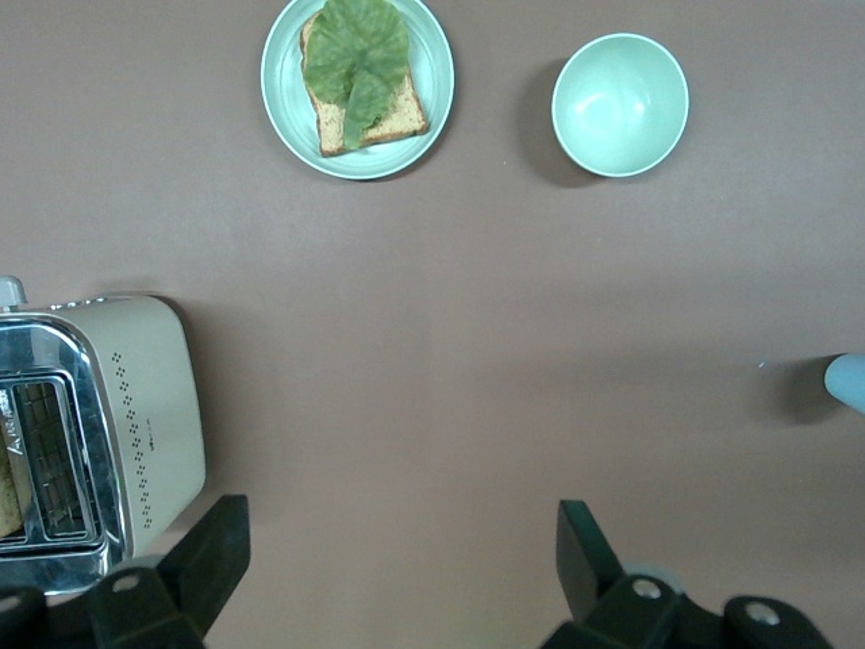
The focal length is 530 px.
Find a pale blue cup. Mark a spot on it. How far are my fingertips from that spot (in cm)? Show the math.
Where the fingertips would meet: pixel (403, 528), depth ≈ 16.4 cm
Pale blue cup: pixel (619, 95), depth ≈ 54.9 cm
Ahead = object depth - fingertip depth = 54.9 - 16.4 = 38.5 cm
Right of the fingertips ≈ 20.3 cm
Down from the fingertips ≈ -31.0 cm
Distance = √(ahead² + right² + down²) = √(38.5² + 20.3² + (-31.0)²) = 53.4 cm
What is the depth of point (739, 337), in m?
0.604
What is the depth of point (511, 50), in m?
0.552
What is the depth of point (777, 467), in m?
0.630
